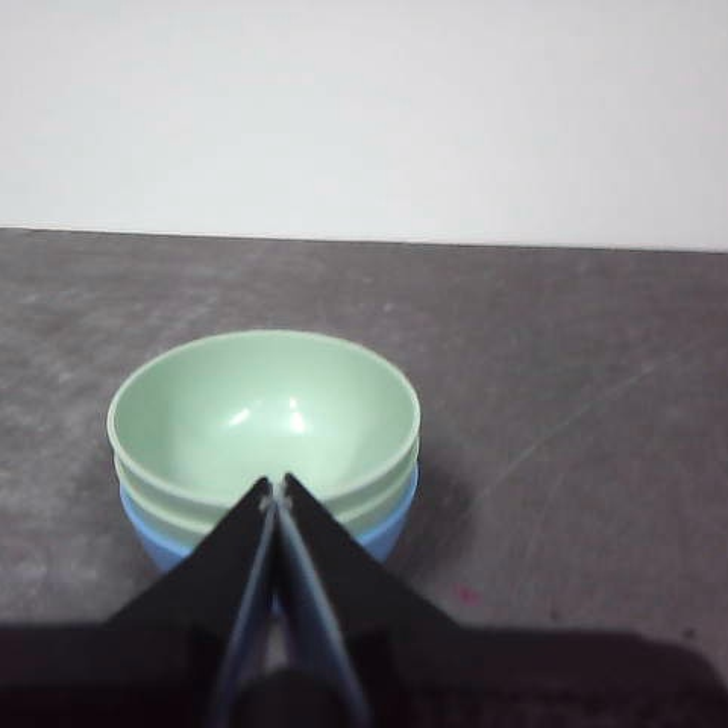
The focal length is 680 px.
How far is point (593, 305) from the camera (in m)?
0.59
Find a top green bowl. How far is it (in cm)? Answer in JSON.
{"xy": [263, 411], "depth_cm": 36.2}
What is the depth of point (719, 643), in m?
0.28
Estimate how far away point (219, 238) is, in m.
0.81
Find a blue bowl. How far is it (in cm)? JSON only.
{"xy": [387, 524], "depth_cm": 27.6}
